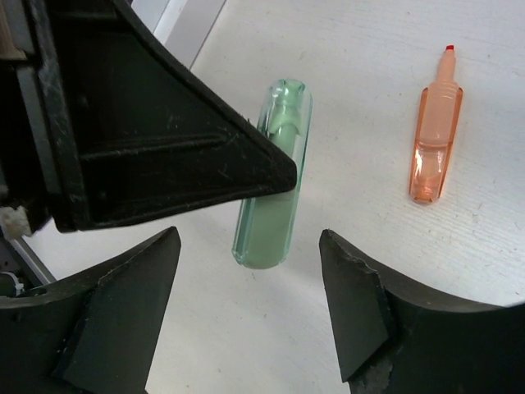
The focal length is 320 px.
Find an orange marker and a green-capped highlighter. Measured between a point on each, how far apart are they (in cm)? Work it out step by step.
Orange marker: pixel (440, 106), depth: about 22.3 cm
Green-capped highlighter: pixel (265, 225), depth: about 13.8 cm
Difference across the image: about 14.5 cm
Depth difference = 22.3 - 13.8 = 8.5 cm
Total distance = sqrt(difference across the image^2 + depth difference^2) = sqrt(14.5^2 + 8.5^2) = 16.8 cm
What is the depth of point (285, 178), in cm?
13.1
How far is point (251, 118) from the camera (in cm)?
30.9
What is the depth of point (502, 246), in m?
0.204
